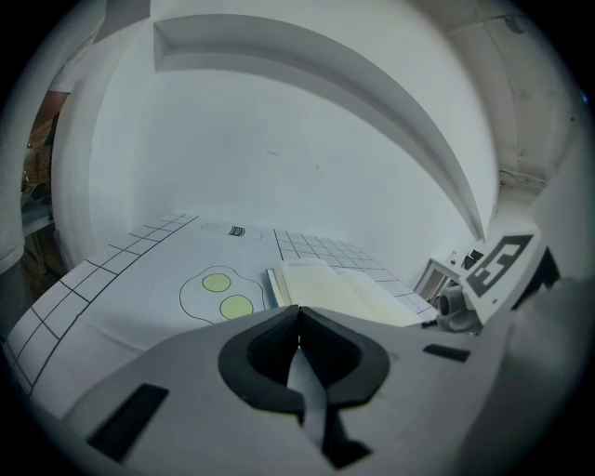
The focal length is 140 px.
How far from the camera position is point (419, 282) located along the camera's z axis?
1147 mm

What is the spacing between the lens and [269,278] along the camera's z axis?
0.255 meters

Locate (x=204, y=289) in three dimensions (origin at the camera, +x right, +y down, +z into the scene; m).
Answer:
(-0.142, 0.080, 0.186)

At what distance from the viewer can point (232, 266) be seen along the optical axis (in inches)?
10.34

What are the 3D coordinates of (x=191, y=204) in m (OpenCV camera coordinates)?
(-0.394, -0.125, 0.440)

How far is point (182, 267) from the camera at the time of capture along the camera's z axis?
0.209 meters

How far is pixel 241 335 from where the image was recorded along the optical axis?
6.2 cm

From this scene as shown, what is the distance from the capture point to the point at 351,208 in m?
0.623

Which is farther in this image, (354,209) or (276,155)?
(354,209)

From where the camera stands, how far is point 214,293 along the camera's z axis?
186 millimetres

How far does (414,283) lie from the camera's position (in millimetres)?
1127

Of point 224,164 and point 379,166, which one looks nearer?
point 224,164

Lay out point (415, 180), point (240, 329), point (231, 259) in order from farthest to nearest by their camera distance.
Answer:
point (415, 180) → point (231, 259) → point (240, 329)

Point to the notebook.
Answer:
(334,288)

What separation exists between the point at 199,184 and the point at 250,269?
391 mm

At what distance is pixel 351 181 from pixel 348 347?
0.635 m

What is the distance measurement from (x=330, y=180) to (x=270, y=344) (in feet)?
1.920

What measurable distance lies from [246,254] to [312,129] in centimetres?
50.3
